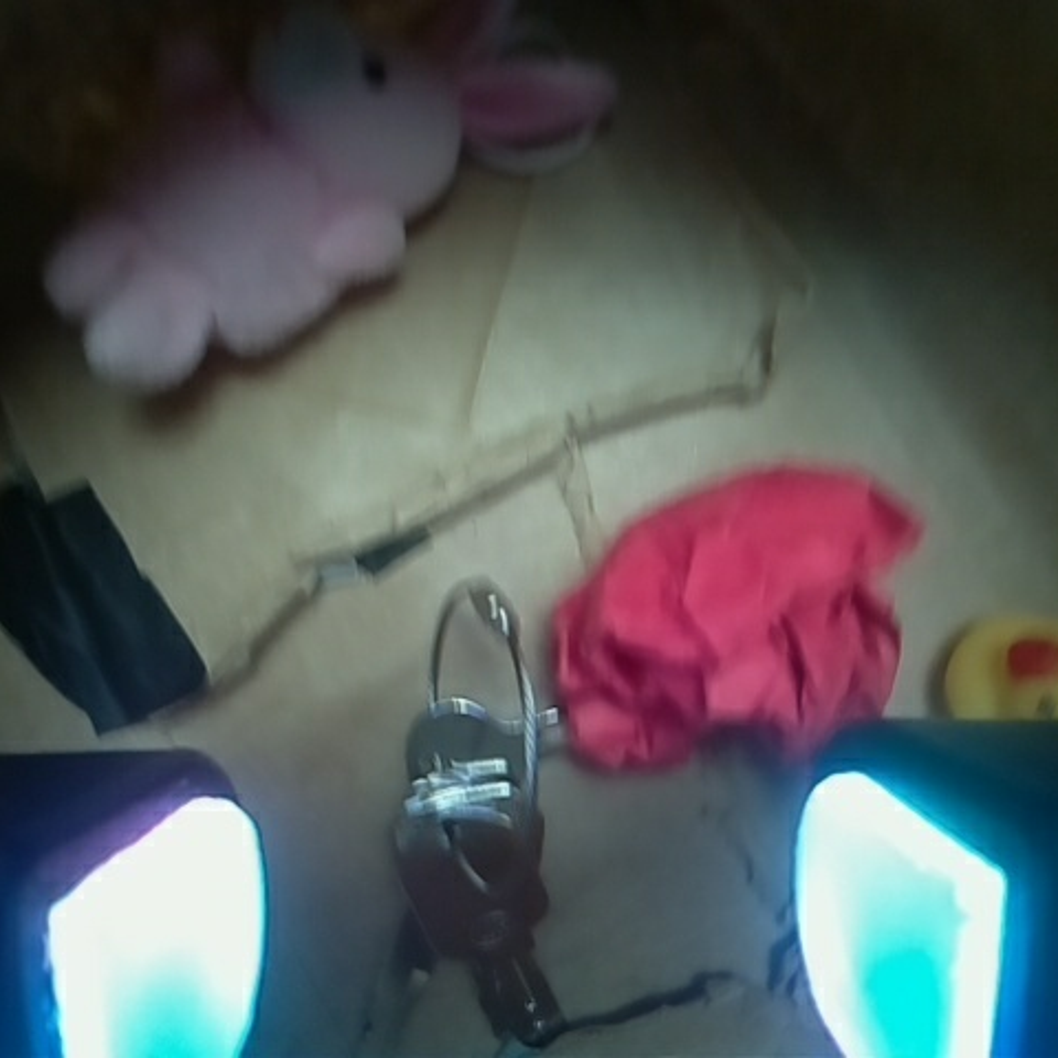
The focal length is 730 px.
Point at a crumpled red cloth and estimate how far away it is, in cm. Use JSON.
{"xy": [737, 609], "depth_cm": 9.2}
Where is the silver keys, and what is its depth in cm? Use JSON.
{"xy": [474, 825], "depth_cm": 13.1}
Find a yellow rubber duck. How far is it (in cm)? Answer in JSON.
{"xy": [1039, 664], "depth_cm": 11.1}
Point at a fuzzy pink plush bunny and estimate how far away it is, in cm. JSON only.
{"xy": [294, 181], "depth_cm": 11.6}
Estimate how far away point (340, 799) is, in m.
0.13
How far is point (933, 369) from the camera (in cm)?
13.3
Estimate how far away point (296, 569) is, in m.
0.13
